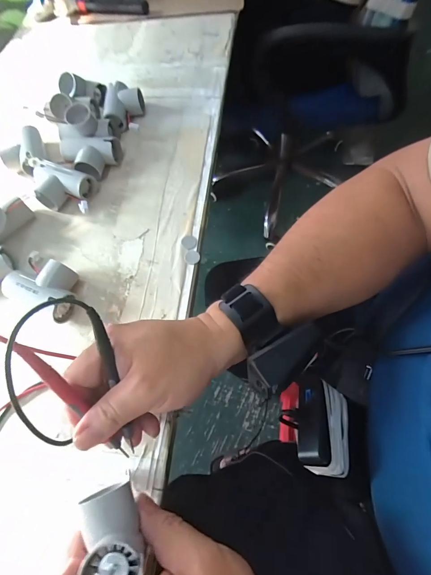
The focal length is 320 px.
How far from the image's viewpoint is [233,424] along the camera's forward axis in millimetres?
973

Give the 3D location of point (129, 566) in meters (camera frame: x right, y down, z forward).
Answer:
(-0.051, 0.164, 0.188)

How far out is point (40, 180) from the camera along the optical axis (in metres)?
0.427

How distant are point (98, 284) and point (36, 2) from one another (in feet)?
2.212

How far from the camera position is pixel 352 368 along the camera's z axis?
34.0 cm

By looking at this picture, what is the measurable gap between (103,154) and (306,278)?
32.3 centimetres

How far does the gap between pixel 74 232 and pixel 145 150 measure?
15.5 centimetres

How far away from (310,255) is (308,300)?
39mm

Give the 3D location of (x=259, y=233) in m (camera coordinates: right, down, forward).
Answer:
(0.171, -0.211, 1.254)

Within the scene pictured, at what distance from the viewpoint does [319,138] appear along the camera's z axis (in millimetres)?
1335

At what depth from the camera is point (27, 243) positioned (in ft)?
1.307

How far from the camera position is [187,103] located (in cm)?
49.7

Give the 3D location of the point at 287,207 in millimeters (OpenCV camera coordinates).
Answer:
(305, -337, 1350)

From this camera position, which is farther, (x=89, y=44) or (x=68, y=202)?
(x=89, y=44)

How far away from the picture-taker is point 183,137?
0.465 meters

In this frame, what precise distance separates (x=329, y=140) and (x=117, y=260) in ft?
4.239

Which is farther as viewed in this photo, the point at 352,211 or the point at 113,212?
the point at 113,212

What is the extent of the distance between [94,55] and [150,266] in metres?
0.508

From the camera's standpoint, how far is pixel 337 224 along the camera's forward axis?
279 millimetres

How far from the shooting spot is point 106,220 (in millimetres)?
406

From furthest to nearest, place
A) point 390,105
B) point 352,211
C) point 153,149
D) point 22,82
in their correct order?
1. point 390,105
2. point 22,82
3. point 153,149
4. point 352,211

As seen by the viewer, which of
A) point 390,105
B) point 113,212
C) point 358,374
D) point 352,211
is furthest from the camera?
point 390,105

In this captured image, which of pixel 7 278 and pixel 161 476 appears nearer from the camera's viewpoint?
pixel 161 476
